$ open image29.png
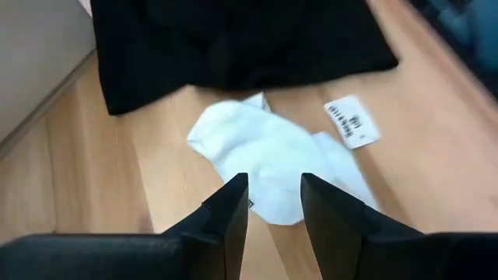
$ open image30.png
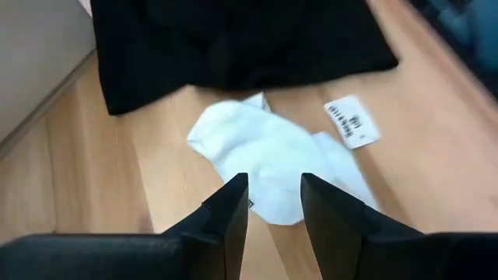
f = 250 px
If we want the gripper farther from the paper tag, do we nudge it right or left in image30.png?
left
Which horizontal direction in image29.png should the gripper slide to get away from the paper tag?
left
